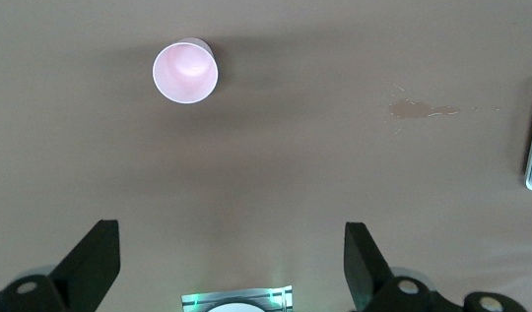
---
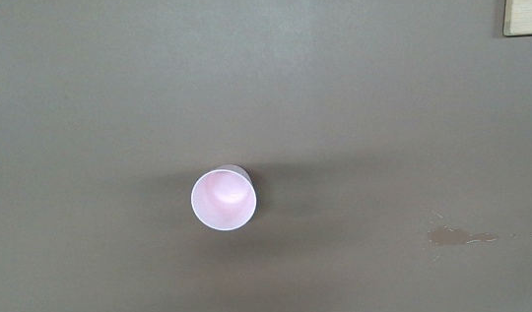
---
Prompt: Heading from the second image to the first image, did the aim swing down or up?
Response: down

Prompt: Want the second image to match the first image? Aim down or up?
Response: down

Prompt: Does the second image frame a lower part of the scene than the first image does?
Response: no

